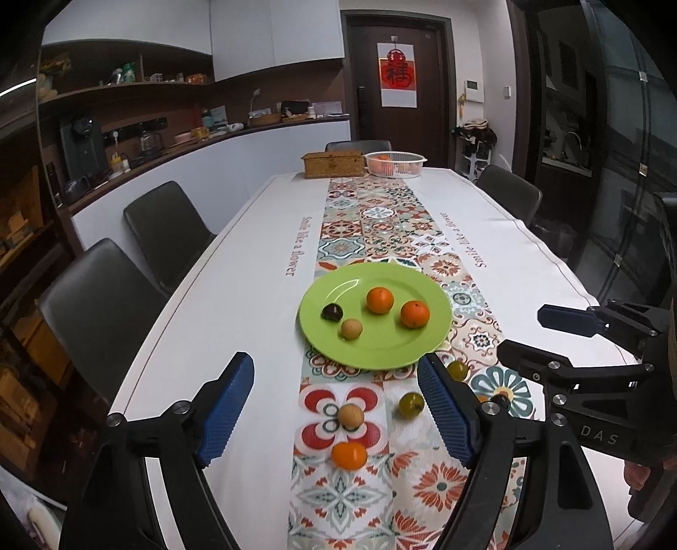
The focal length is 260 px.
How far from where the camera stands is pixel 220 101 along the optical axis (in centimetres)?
169.5

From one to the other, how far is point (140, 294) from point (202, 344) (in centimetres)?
52.5

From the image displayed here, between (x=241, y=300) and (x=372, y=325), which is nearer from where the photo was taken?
(x=372, y=325)

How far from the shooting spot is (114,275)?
1.917 feet

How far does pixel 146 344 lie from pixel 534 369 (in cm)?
50.1

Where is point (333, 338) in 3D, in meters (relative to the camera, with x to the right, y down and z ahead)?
(-0.003, 0.066, 0.336)

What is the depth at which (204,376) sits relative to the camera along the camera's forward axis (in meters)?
0.31

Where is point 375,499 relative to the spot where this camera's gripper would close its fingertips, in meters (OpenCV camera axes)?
(0.038, 0.164, 0.053)

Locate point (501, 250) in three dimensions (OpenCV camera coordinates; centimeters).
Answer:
(37.6, -8.3, 50.0)

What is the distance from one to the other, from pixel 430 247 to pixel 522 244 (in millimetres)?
264

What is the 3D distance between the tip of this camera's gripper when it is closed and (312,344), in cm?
19.7

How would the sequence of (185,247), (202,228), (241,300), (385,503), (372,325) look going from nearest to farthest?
(385,503)
(372,325)
(241,300)
(185,247)
(202,228)

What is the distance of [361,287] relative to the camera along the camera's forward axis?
0.42 m

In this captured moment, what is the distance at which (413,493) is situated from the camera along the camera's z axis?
0.596 feet

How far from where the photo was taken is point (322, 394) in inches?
11.21

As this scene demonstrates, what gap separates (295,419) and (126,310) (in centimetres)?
69.3

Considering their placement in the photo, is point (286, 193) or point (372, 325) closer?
point (372, 325)

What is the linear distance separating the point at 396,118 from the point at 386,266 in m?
2.21

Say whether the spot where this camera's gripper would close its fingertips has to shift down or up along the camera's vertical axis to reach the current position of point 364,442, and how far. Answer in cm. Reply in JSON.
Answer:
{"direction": "down", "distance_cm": 12.5}

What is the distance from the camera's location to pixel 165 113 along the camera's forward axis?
1.27m

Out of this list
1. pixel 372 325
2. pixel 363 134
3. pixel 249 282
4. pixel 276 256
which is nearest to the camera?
pixel 372 325

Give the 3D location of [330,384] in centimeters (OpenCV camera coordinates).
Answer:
(-0.6, 11.5, 29.5)

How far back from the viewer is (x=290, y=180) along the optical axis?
1067 millimetres

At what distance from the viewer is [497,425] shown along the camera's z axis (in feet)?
0.20

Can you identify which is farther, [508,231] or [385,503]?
[508,231]

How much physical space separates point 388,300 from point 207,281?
366 mm

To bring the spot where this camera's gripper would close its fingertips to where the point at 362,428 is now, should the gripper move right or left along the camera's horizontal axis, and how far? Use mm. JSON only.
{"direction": "right", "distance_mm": 29}
